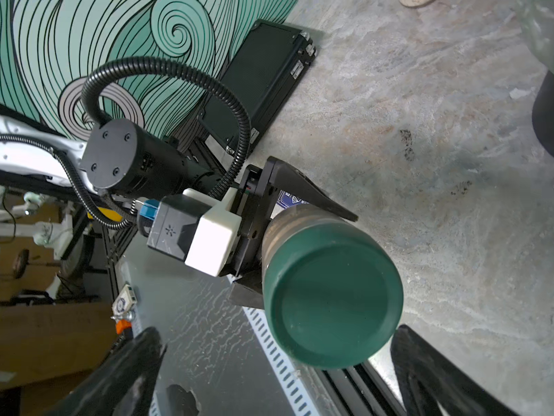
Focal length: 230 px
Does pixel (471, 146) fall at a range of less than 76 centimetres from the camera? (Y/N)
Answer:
Y.
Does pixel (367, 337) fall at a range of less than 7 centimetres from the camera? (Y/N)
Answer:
N.
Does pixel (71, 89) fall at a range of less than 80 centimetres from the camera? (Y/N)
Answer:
Y.
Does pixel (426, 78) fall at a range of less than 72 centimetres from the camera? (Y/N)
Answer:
Y.
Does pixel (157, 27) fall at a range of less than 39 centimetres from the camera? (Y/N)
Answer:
N.
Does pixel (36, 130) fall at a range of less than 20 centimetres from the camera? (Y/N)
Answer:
N.
